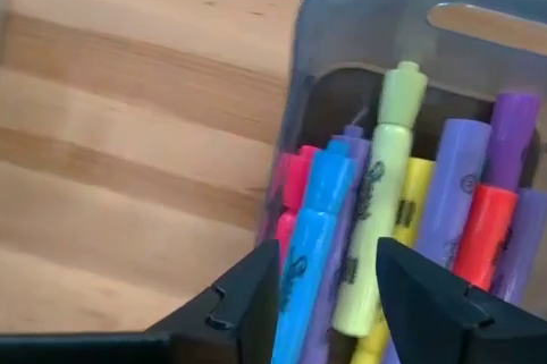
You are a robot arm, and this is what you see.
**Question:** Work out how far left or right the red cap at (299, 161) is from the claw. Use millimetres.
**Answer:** 10 to the left

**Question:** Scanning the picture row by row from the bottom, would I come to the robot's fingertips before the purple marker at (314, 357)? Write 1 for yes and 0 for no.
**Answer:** 0

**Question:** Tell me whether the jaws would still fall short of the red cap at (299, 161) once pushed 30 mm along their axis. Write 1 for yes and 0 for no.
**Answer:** 1

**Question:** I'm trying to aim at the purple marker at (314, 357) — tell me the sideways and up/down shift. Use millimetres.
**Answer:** 3 to the left, then 75 down

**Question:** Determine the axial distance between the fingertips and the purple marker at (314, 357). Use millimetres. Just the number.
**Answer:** 34

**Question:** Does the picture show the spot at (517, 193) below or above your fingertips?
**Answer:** above

